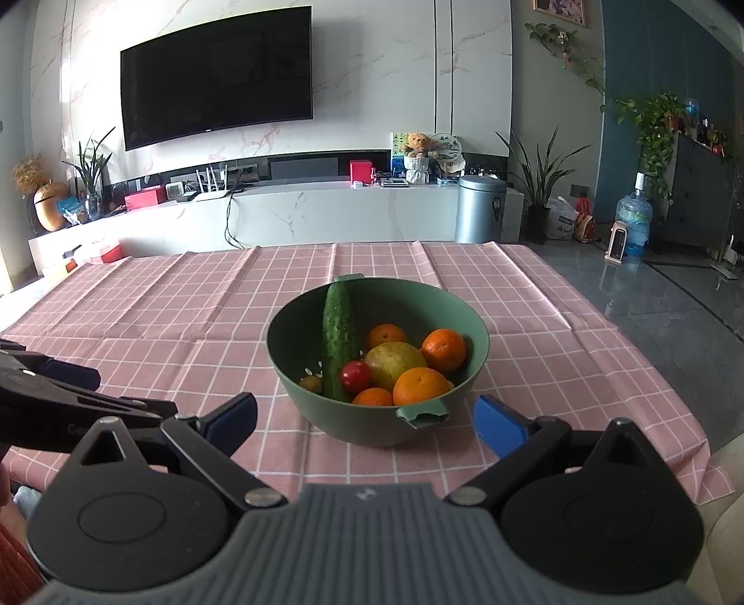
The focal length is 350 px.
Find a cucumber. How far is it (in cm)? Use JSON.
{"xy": [338, 332], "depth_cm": 32.3}
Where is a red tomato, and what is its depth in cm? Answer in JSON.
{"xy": [355, 375], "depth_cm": 28.1}
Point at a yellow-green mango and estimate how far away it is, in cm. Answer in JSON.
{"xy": [395, 360], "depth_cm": 29.3}
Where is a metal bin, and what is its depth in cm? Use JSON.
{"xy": [478, 209], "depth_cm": 156.7}
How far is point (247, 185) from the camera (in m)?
1.885
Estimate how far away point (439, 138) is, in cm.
180.1
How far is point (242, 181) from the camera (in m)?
1.883
